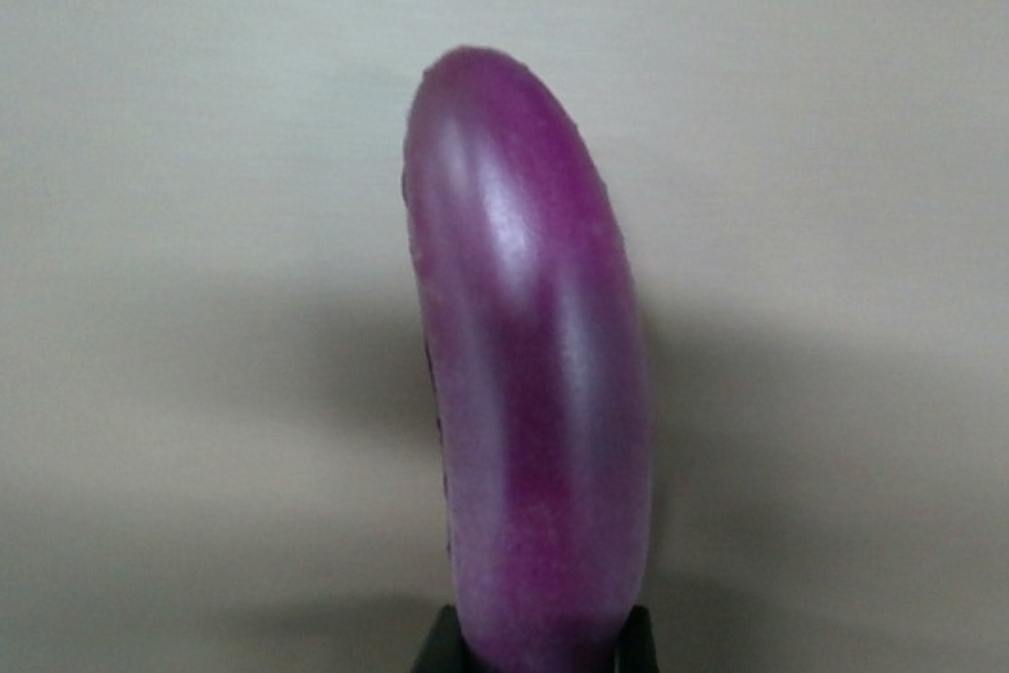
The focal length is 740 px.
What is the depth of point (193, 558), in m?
0.164
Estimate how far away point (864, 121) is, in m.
0.154
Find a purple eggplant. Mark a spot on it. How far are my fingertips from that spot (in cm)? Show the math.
Where the fingertips would meet: pixel (541, 650), depth ≈ 16.4 cm
Purple eggplant: pixel (516, 246), depth ≈ 10.1 cm
Forward = object depth − fingertip depth = 10.1 − 16.4 = -6.3 cm
Right of the fingertips ≈ 0.1 cm
Down from the fingertips ≈ -8.0 cm
Straight-line distance = √(forward² + right² + down²) = √((-6.3)² + 0.1² + (-8.0)²) = 10.2 cm
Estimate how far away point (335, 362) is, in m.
0.156
